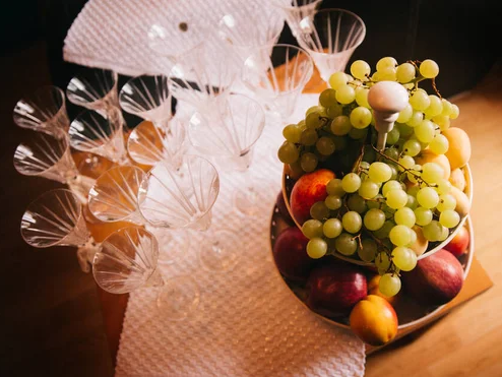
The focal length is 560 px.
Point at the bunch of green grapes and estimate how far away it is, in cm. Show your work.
Location: (376, 175)
Edge pixels: (378, 61), (386, 295)
Apparent size = sqrt((386 - 378)^2 + (295 - 61)^2) = 234 px
True size ≈ 24.8 cm
Distance = focal length * true size / apparent size = 560 * 24.8 / 234 = 59.4 cm
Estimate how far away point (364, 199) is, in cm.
58.6
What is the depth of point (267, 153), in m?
0.843
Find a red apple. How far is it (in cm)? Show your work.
Location: (434, 278)
Edge pixels: (408, 293), (461, 265)
Apparent size = sqrt((461 - 408)^2 + (293 - 265)^2) = 60 px
True size ≈ 7.2 cm
Distance = focal length * true size / apparent size = 560 * 7.2 / 60 = 67.2 cm
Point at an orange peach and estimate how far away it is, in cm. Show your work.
Location: (309, 193)
Edge pixels: (294, 217), (325, 170)
Apparent size = sqrt((325 - 294)^2 + (217 - 170)^2) = 56 px
True size ≈ 6.3 cm
Distance = focal length * true size / apparent size = 560 * 6.3 / 56 = 63.0 cm
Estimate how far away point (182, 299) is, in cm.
73.3
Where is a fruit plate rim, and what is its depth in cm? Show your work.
Location: (347, 326)
Edge pixels: (275, 271), (466, 277)
Apparent size = sqrt((466 - 275)^2 + (277 - 271)^2) = 191 px
True size ≈ 24.6 cm
Distance = focal length * true size / apparent size = 560 * 24.6 / 191 = 72.1 cm
